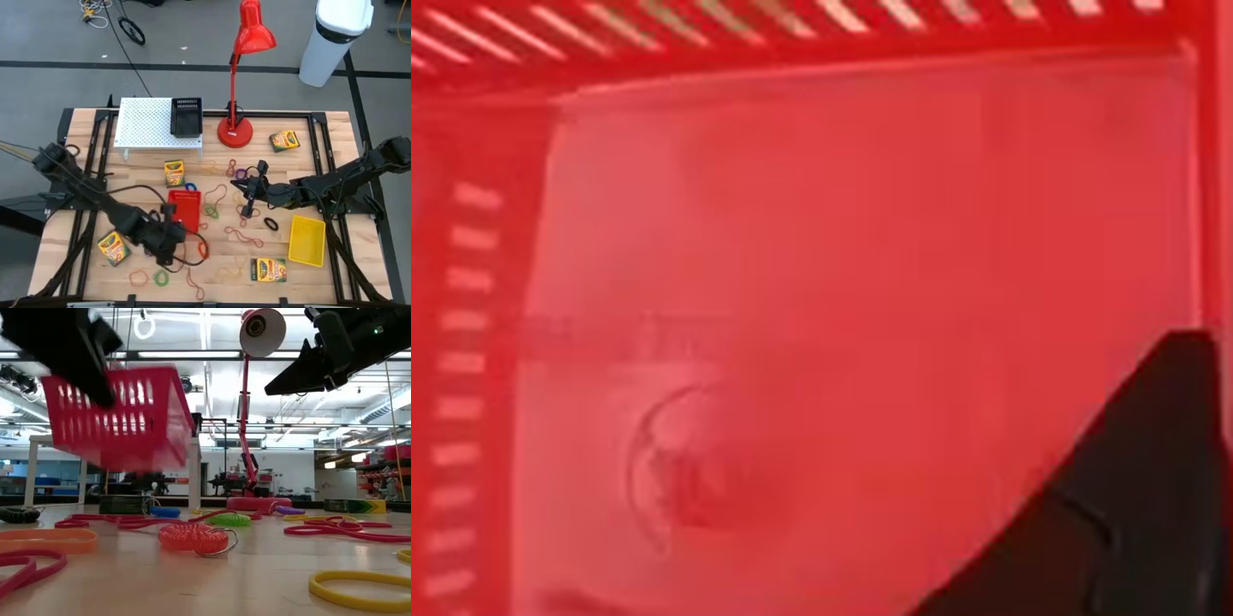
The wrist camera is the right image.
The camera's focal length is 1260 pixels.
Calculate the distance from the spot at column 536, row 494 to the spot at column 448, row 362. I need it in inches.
approx. 0.9in

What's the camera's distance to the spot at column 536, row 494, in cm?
approx. 19.3cm

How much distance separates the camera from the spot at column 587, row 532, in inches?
approx. 7.4in

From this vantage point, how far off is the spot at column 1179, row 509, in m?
approx. 0.071m

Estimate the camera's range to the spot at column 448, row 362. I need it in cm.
approx. 19.8cm

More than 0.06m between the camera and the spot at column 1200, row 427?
yes

